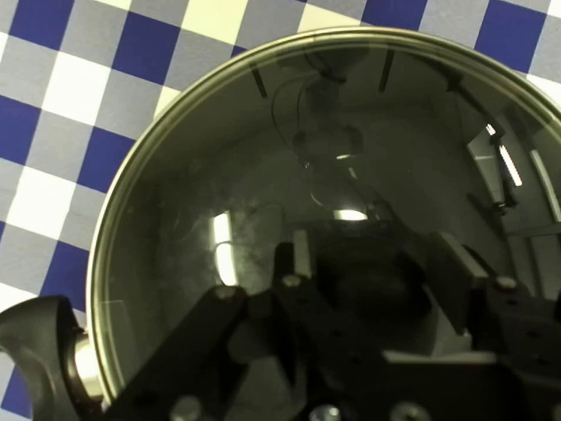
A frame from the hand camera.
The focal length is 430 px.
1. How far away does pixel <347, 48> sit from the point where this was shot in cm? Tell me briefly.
Maybe 20.0 centimeters.
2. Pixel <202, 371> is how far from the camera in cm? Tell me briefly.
About 9.1 centimeters.
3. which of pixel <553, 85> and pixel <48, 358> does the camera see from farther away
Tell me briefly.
That would be pixel <553, 85>.
